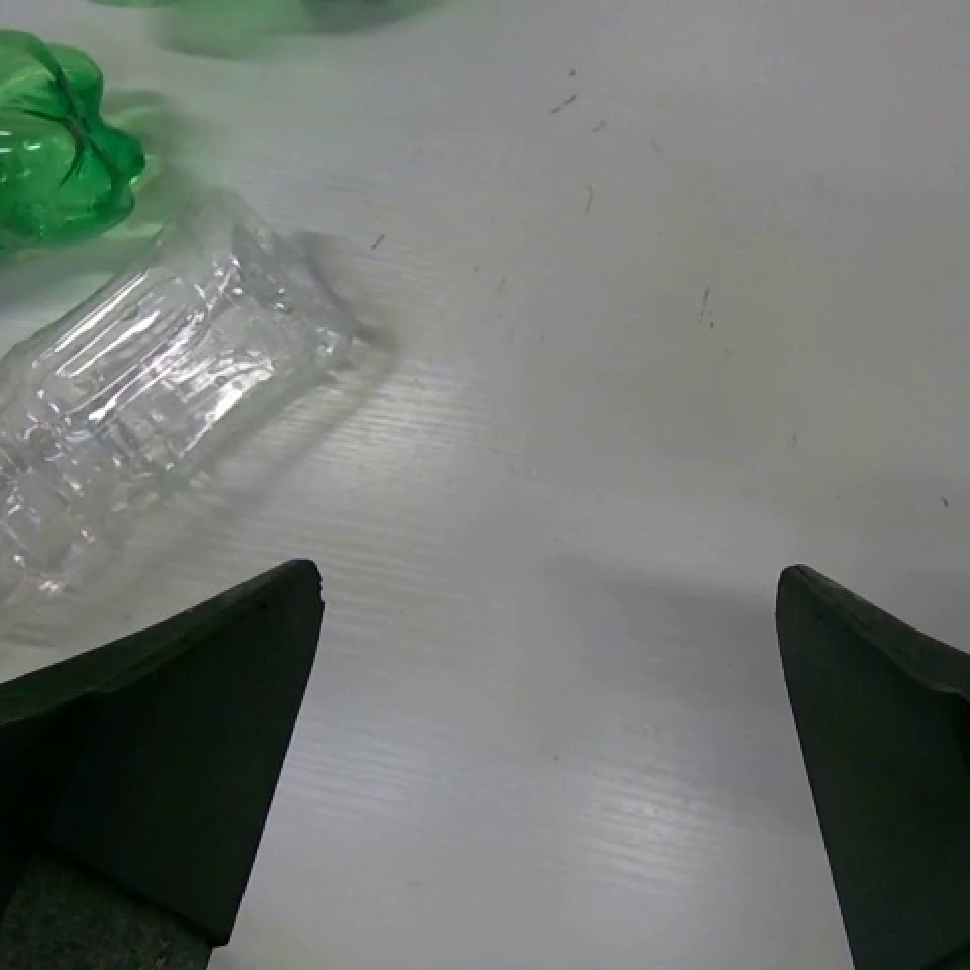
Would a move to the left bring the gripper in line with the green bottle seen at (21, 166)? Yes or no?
Yes.

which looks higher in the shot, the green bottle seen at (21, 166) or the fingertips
The green bottle seen at (21, 166).

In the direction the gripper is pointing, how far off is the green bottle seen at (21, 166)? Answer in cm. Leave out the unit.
14.3

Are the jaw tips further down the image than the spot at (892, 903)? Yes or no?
No.

